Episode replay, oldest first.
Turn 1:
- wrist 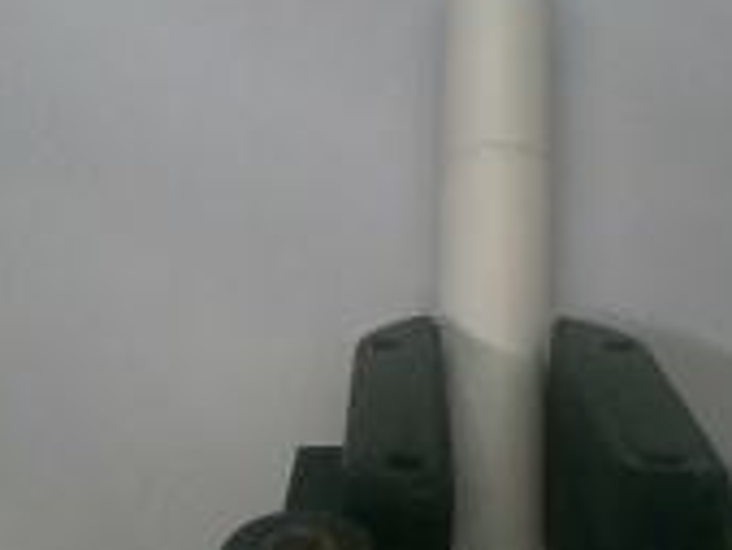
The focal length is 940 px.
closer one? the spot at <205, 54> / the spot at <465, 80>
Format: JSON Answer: {"value": "spot at <465, 80>"}
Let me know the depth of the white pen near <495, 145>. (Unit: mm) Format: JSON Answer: {"value_mm": 105}
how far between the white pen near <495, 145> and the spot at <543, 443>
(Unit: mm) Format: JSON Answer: {"value_mm": 34}
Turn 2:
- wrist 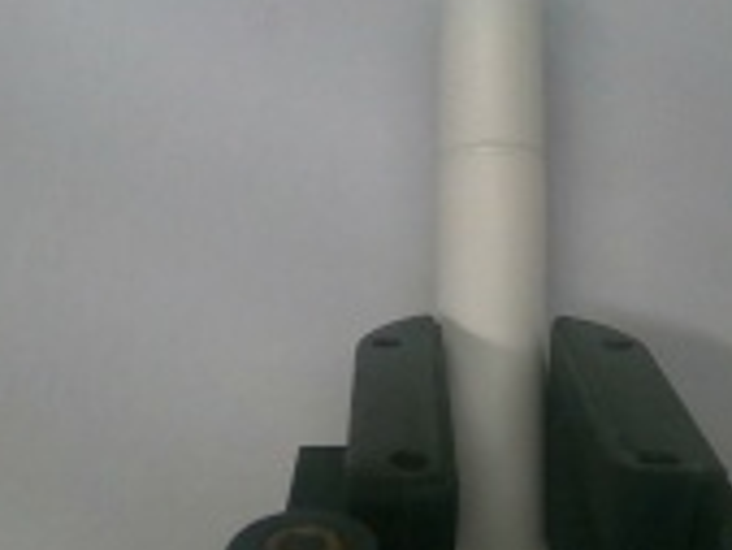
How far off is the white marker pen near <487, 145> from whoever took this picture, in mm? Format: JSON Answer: {"value_mm": 92}
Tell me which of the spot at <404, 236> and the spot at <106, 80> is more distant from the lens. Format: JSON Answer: {"value": "spot at <106, 80>"}
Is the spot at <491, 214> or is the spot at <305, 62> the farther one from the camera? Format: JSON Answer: {"value": "spot at <305, 62>"}
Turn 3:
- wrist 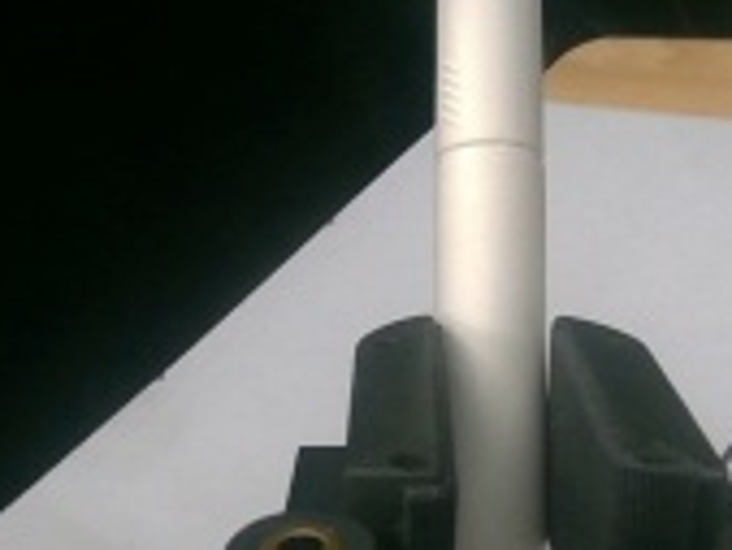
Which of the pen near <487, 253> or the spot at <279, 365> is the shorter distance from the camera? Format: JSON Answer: {"value": "pen near <487, 253>"}
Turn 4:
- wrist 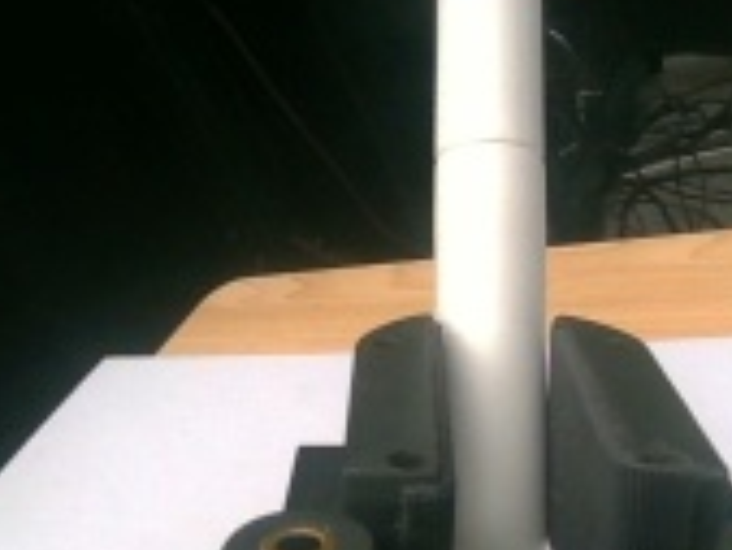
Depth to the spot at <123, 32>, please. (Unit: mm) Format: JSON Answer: {"value_mm": 1232}
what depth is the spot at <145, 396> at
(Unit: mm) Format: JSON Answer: {"value_mm": 496}
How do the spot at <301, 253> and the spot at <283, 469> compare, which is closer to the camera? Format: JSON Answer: {"value": "spot at <283, 469>"}
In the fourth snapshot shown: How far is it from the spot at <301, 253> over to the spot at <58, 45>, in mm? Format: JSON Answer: {"value_mm": 436}
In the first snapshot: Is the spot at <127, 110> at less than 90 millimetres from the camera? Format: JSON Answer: {"value": false}
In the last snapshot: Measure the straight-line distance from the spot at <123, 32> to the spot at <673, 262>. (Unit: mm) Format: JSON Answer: {"value_mm": 974}
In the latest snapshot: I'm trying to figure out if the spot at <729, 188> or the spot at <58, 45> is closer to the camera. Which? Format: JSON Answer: {"value": "spot at <58, 45>"}
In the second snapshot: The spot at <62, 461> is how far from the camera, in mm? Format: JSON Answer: {"value_mm": 134}
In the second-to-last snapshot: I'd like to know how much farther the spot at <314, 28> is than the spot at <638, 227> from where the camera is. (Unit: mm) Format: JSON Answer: {"value_mm": 639}
